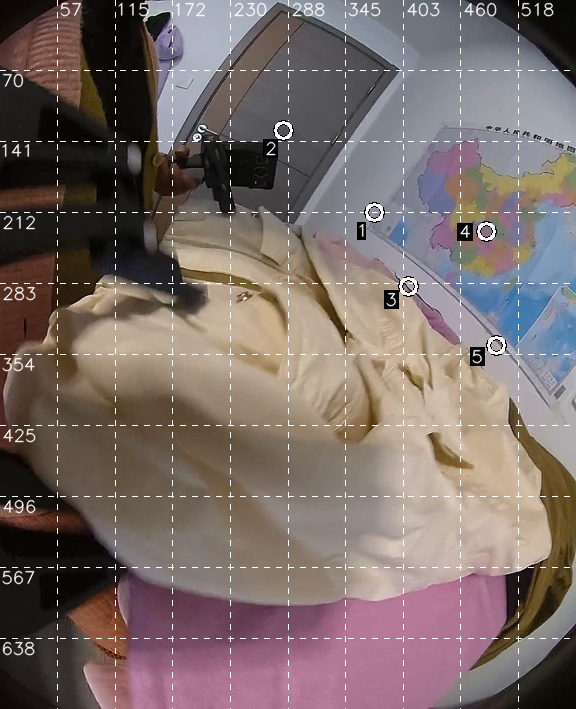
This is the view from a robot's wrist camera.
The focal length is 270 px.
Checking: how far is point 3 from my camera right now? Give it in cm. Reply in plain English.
Along the camera's viewing axis, point 3 is 74.3 cm out.
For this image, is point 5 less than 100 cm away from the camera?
yes
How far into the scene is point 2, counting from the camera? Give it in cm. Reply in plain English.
Point 2 appears at a camera distance of 118.6 cm.
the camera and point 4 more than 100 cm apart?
no
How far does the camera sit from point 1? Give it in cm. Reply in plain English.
Looking through the camera, point 1 is about 96.4 cm away.
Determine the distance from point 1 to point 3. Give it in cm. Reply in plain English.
As the crow flies, point 1 to point 3 is 43.7 cm.
